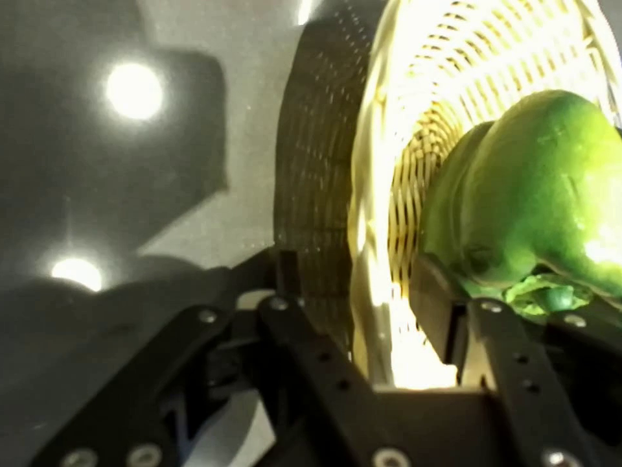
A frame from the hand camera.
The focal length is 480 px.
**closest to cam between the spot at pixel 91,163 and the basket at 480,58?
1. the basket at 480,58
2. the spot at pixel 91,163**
2. the spot at pixel 91,163

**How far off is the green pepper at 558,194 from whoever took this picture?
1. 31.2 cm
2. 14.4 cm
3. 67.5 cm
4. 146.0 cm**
2. 14.4 cm

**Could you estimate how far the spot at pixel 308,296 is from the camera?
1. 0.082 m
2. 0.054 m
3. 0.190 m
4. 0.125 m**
3. 0.190 m

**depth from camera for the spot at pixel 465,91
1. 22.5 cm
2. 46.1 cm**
1. 22.5 cm

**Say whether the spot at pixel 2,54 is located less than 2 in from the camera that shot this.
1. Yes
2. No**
2. No

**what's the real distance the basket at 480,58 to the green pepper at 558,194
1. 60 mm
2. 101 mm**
2. 101 mm

